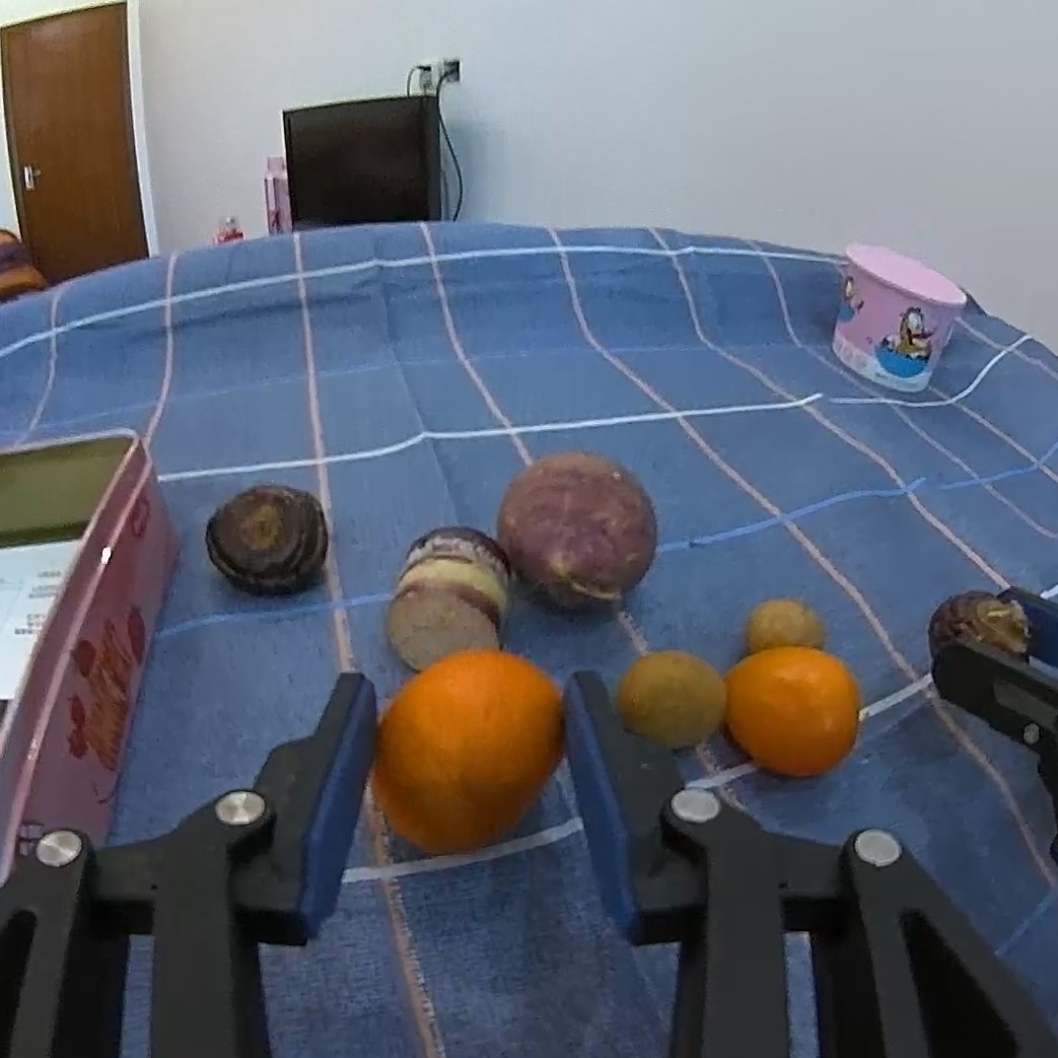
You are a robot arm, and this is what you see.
**How wide is the orange at (472, 733) where the fingers would close on it?**
35 mm.

**Which is further into the scene, the pink cup or the orange at (472, 733)?**
The pink cup.

**What distance separates the pink cup at (900, 307) from the orange at (472, 733)?**
416 mm.

